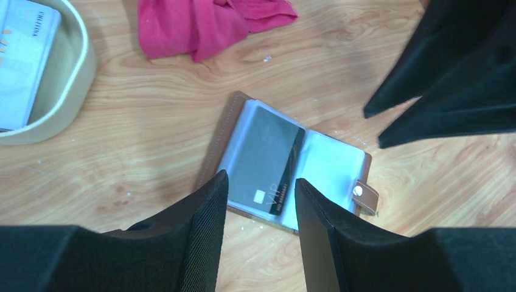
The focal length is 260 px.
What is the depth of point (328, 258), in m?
0.07
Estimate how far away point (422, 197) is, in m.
0.32
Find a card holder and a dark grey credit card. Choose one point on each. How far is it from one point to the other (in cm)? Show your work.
Card holder: at (332, 163), depth ≈ 25.6 cm
Dark grey credit card: at (264, 163), depth ≈ 23.2 cm
Difference across the image ≈ 6.7 cm
Depth difference = 25.6 - 23.2 = 2.4 cm
Straight-line distance = √(difference across the image² + depth difference²) = √(6.7² + 2.4²) = 7.1 cm
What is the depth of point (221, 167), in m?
0.22
